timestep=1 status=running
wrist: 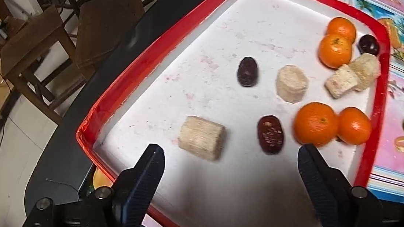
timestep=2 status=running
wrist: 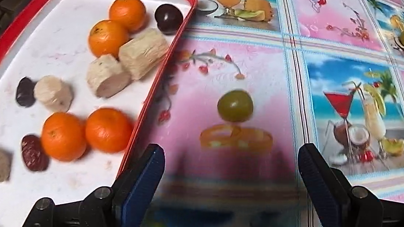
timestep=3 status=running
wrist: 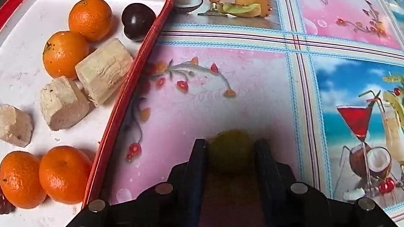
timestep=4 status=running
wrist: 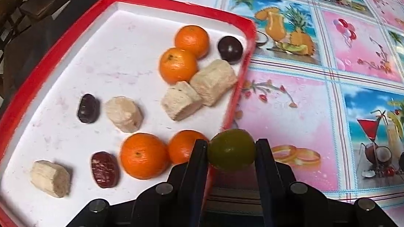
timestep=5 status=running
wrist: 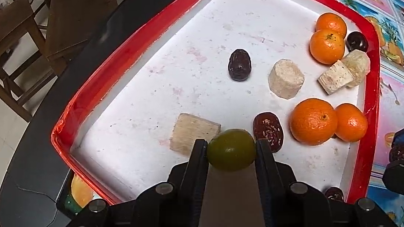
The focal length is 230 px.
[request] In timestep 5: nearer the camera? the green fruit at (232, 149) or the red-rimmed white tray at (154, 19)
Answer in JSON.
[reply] {"answer": "green fruit"}
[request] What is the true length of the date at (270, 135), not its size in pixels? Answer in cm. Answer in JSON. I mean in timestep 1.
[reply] {"answer_cm": 3}
